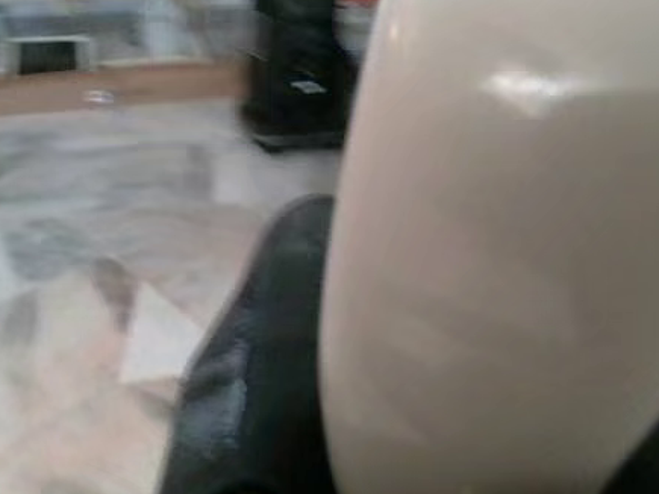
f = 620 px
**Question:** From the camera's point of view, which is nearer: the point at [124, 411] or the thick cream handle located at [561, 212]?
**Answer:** thick cream handle located at [561, 212]

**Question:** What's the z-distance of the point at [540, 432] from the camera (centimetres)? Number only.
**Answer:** 6.6

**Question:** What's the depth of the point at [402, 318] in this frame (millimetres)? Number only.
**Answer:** 66

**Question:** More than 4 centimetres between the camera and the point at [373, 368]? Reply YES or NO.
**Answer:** YES.

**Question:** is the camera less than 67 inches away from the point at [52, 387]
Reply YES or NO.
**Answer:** YES.

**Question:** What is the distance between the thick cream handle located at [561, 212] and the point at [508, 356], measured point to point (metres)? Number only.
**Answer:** 0.017

